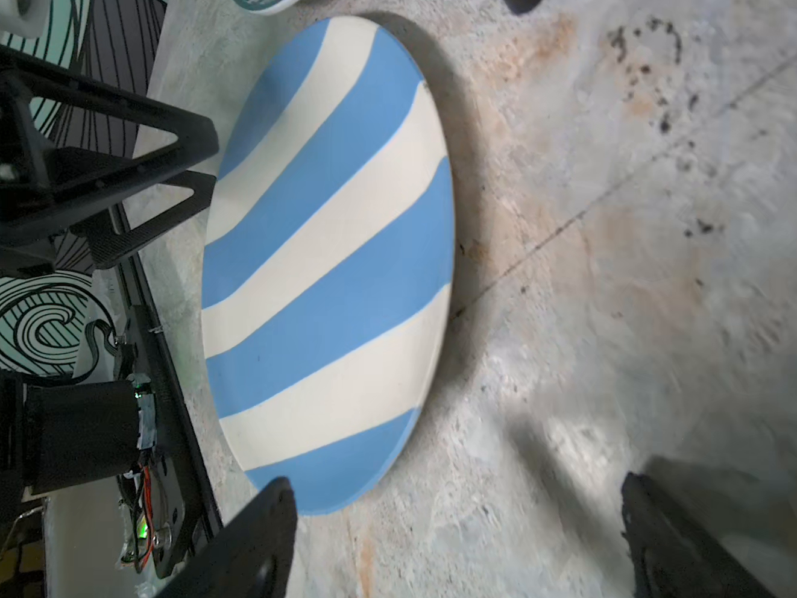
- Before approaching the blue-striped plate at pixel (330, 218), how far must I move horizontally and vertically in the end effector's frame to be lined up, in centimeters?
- 5.2 cm left and 2.6 cm up
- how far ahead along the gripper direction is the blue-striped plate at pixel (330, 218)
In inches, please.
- 4.1 in
